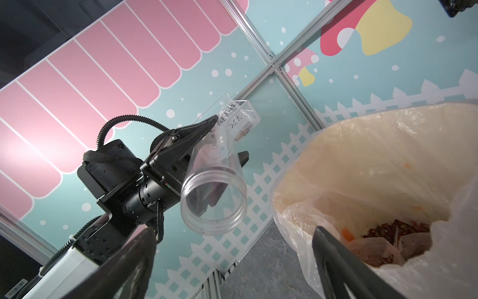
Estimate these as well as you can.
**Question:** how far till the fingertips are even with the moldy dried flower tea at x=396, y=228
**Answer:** Roughly 0.164 metres.

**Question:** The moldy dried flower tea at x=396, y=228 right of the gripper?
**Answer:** Yes

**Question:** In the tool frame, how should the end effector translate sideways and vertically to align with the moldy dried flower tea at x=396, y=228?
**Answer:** 0.313 metres right, then 0.193 metres down.

